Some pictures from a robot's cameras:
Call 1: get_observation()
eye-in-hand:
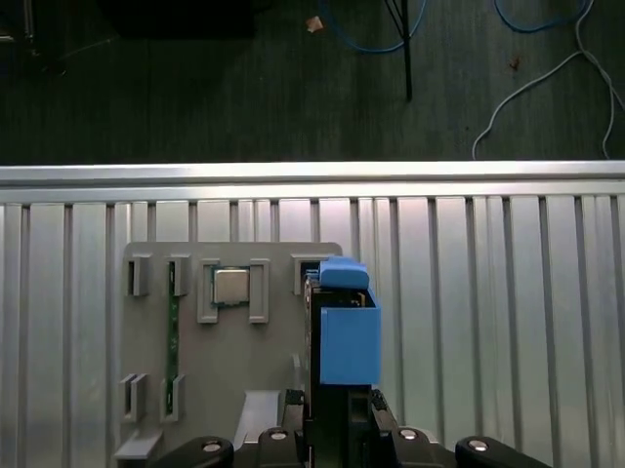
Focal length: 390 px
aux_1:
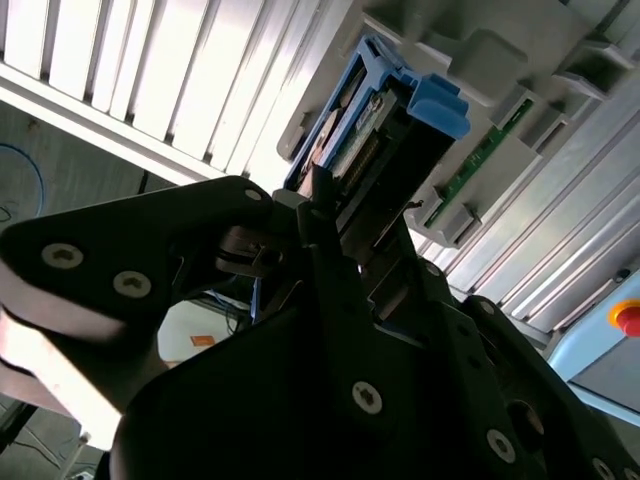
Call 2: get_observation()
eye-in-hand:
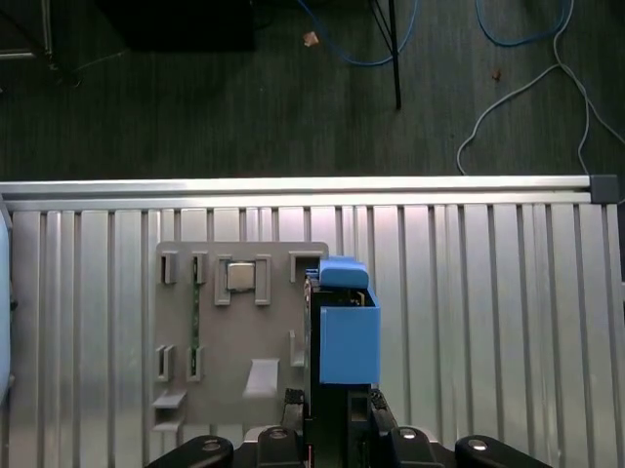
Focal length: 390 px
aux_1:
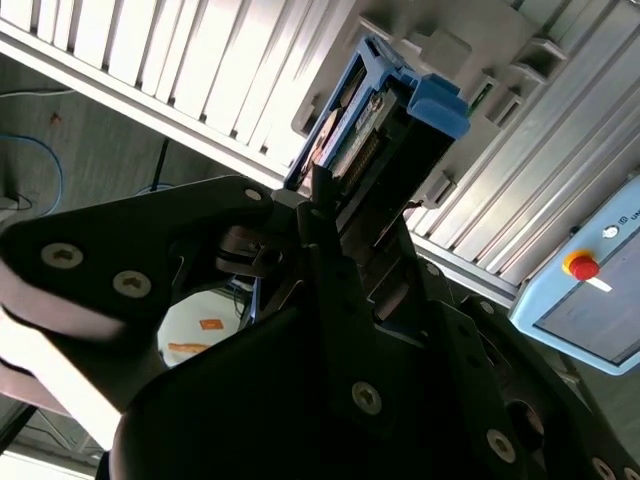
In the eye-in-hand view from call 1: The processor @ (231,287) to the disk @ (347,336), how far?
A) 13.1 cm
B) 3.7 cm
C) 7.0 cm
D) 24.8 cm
D
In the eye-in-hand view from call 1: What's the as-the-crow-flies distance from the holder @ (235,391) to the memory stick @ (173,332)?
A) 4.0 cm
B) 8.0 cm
B
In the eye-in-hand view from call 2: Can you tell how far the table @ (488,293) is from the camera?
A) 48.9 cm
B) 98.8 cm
A
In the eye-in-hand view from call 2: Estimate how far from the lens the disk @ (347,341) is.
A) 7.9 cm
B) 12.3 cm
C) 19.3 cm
B
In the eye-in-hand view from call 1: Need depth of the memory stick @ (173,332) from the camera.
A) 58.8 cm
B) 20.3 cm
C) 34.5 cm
C
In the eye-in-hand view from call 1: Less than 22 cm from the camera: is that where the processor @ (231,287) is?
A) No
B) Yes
A
